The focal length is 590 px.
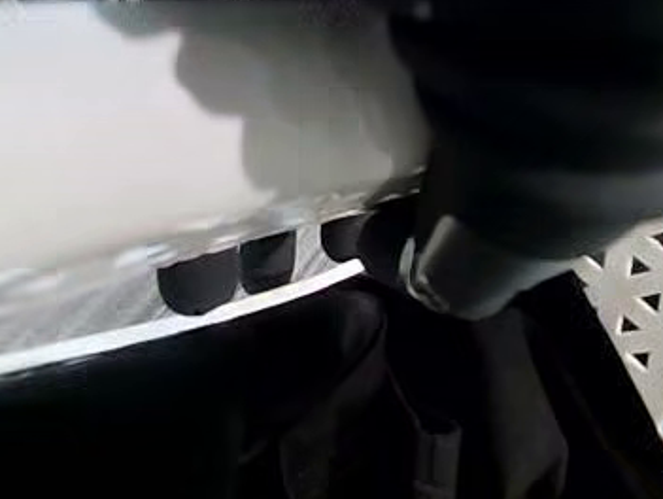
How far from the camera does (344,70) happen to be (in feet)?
0.284

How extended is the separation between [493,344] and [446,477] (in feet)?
0.130

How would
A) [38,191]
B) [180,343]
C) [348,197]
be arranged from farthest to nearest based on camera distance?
1. [180,343]
2. [348,197]
3. [38,191]

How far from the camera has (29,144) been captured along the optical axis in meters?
0.065

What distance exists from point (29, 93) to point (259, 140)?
0.030 meters

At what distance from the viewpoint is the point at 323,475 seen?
6.77 inches

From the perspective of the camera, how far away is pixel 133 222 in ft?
0.245

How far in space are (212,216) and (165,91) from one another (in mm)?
19

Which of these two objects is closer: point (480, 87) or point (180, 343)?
point (480, 87)

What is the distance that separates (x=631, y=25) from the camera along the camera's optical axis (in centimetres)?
5.7

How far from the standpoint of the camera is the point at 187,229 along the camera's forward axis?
0.269ft

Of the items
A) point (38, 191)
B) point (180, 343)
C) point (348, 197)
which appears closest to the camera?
point (38, 191)

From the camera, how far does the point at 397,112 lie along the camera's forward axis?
0.303 ft

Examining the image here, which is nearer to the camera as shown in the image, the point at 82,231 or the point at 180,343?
the point at 82,231

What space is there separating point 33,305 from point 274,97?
1.71 inches

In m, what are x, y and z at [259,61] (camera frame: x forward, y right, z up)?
(0.079, -0.010, 0.026)

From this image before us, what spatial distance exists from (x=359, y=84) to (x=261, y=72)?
0.016 meters

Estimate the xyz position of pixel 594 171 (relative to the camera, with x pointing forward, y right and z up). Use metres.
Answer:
(0.072, 0.029, 0.009)

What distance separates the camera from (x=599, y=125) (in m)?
0.067

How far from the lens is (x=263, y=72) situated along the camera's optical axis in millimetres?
79

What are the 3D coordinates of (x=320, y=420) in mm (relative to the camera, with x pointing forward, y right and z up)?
(172, -4, -48)

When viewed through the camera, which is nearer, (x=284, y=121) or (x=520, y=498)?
(x=284, y=121)
